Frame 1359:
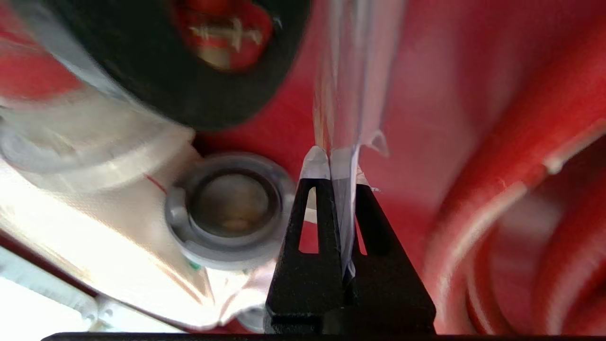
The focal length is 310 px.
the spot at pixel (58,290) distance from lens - 33 cm
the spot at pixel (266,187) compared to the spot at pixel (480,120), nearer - The spot at pixel (480,120)
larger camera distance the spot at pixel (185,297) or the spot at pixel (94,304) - The spot at pixel (94,304)
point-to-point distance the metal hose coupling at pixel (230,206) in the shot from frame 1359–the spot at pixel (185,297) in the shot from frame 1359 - 9 cm
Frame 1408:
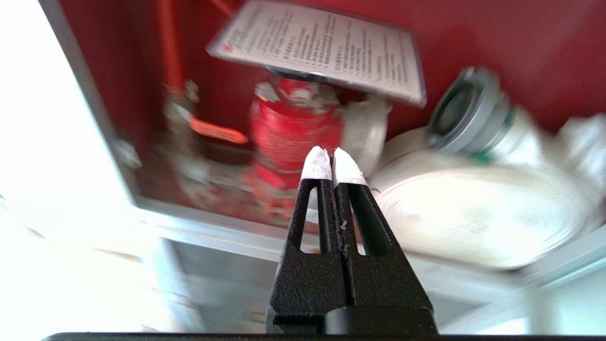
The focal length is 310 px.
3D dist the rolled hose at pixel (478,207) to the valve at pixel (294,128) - 26 cm
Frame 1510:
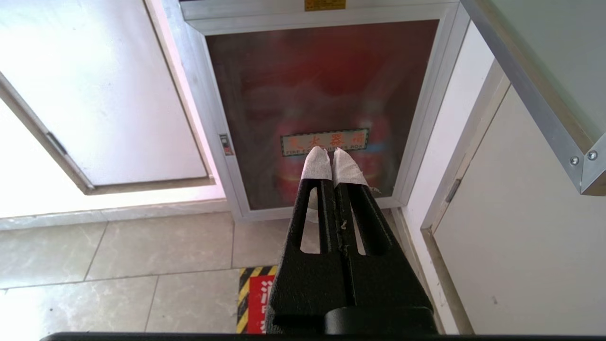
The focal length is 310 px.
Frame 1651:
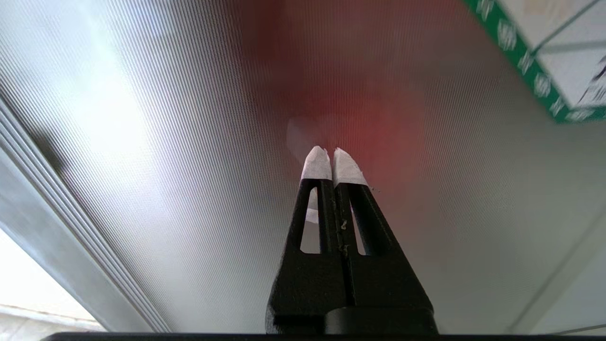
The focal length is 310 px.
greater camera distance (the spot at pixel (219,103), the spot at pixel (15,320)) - The spot at pixel (15,320)
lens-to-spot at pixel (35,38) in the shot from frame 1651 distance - 26 cm
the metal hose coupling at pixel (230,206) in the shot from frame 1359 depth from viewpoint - 23 cm
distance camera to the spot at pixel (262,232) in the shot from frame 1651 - 41 cm
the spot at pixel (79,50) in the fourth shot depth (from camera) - 27 cm
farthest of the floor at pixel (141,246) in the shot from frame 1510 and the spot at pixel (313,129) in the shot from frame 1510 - The floor at pixel (141,246) in the shot from frame 1510
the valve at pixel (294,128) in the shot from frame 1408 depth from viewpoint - 34 cm
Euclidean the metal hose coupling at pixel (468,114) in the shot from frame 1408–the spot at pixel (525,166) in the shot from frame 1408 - 10 cm
